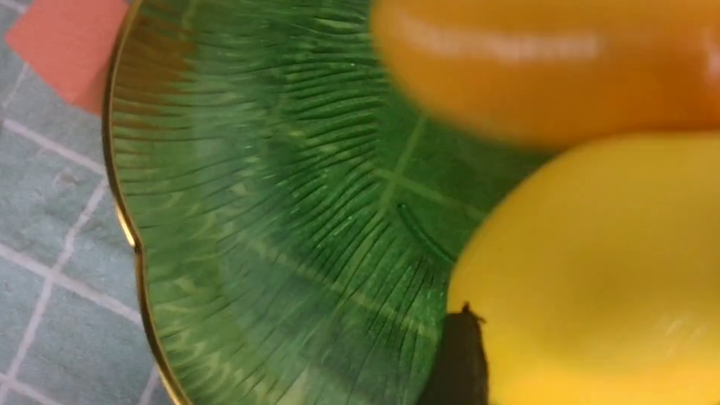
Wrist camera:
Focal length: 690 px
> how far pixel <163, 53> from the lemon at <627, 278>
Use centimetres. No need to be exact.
16 cm
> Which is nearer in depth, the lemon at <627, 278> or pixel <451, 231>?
The lemon at <627, 278>
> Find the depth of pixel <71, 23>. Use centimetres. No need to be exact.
22 cm
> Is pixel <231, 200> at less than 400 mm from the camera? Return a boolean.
True
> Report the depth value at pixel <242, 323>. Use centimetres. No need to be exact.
21 cm
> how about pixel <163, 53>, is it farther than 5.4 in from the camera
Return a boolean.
True
